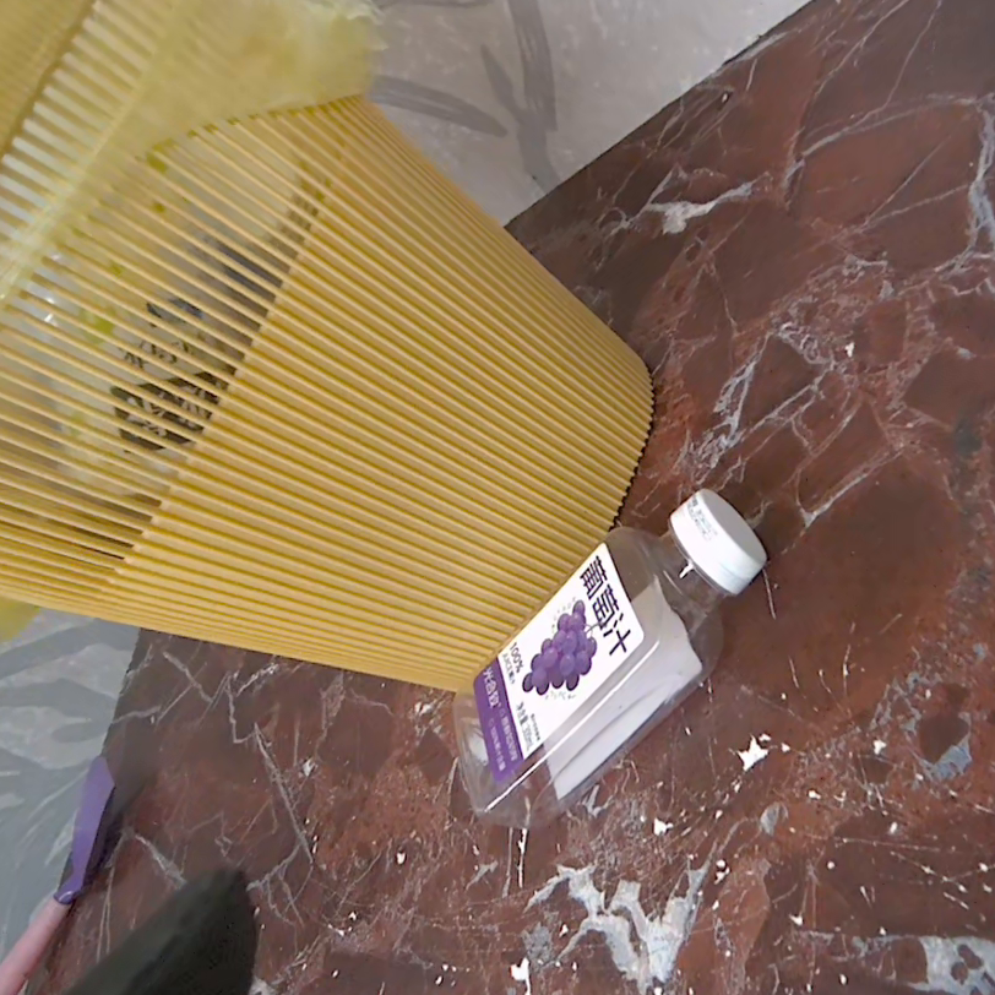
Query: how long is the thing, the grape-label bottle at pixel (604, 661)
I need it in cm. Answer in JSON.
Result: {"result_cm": 16.2}
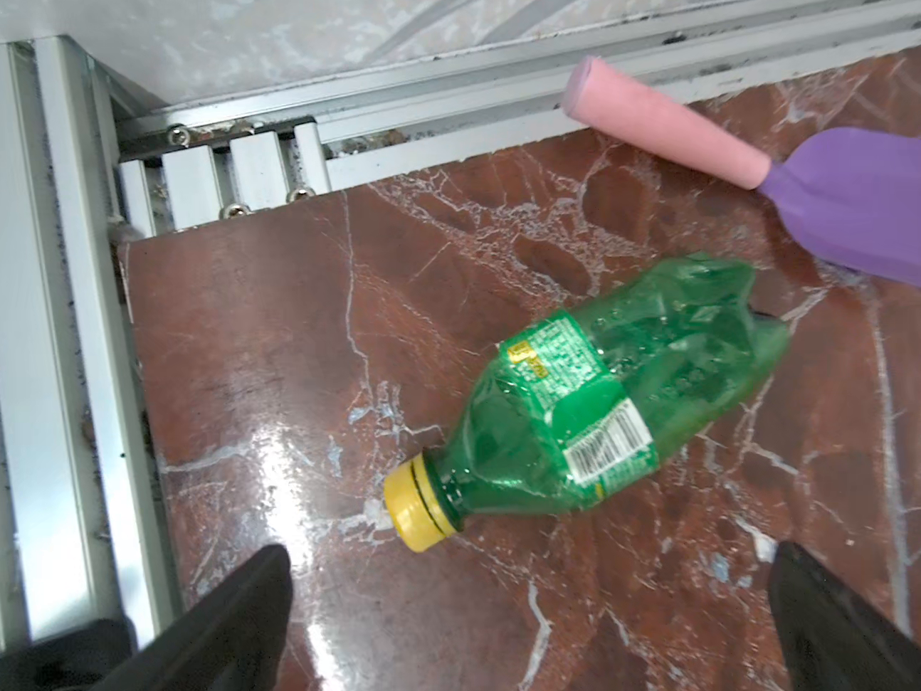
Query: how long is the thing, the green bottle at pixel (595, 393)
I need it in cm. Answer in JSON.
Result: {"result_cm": 15.0}
